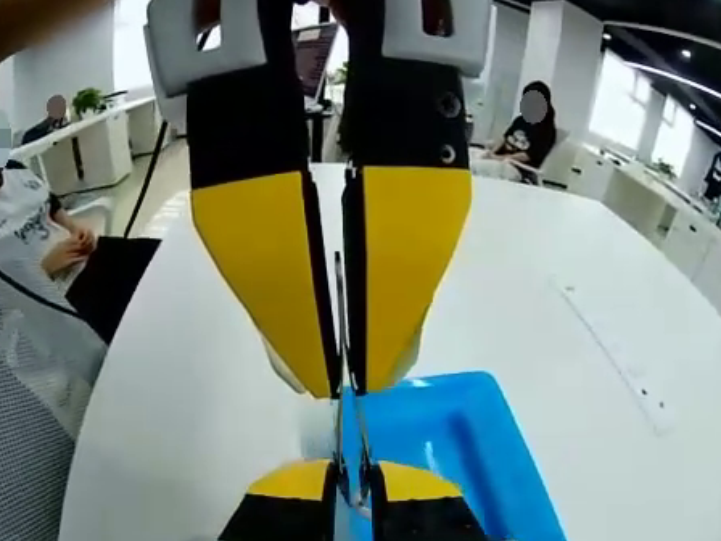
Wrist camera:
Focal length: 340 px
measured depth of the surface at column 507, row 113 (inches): 149.3
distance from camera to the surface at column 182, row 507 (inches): 6.6
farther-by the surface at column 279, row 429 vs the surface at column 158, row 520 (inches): 3.2
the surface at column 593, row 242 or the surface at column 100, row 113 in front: surface at column 593, row 242
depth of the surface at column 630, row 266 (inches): 22.2
